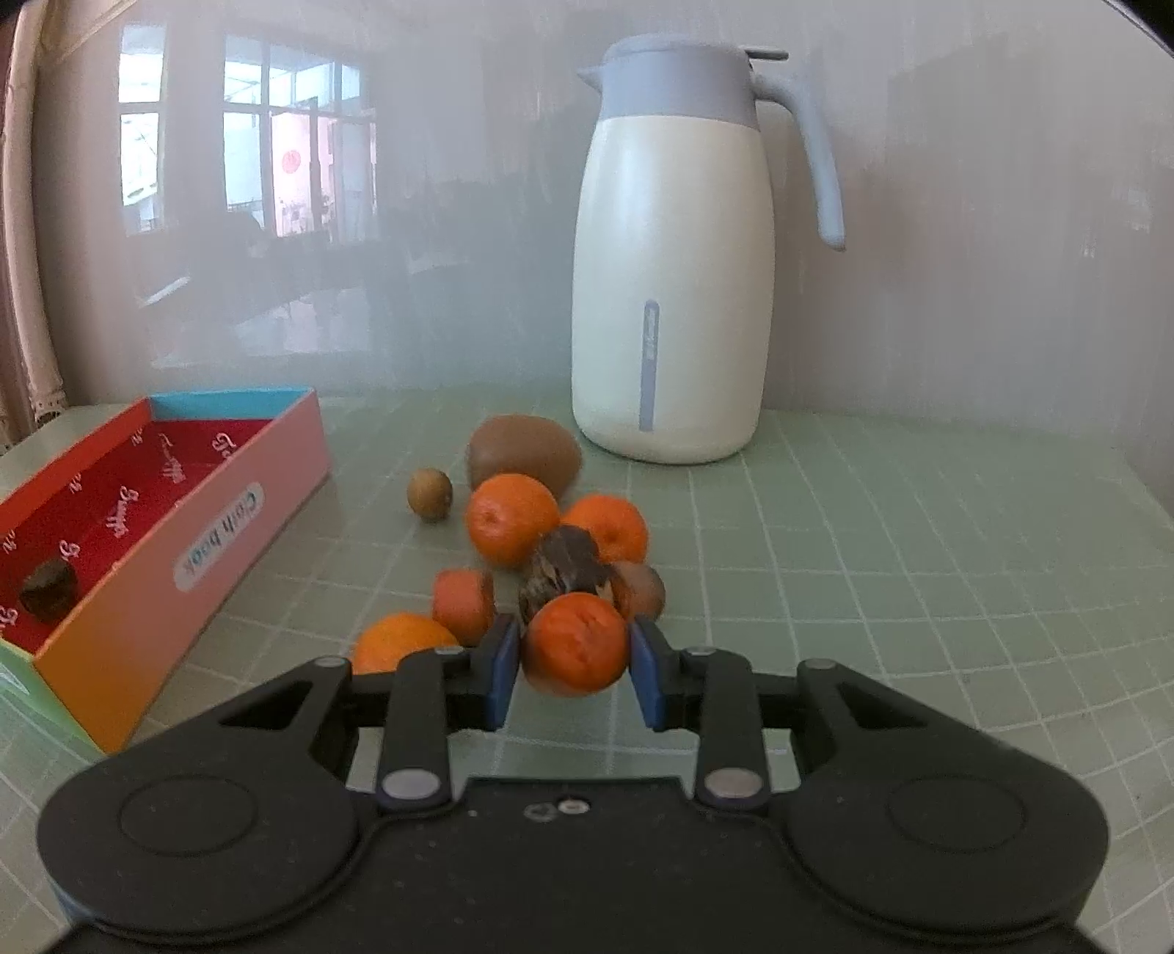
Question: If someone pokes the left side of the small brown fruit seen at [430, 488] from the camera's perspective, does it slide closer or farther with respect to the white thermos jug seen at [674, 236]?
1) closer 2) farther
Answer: 1

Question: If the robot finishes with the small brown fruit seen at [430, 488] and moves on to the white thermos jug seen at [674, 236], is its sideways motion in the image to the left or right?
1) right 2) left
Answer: 1

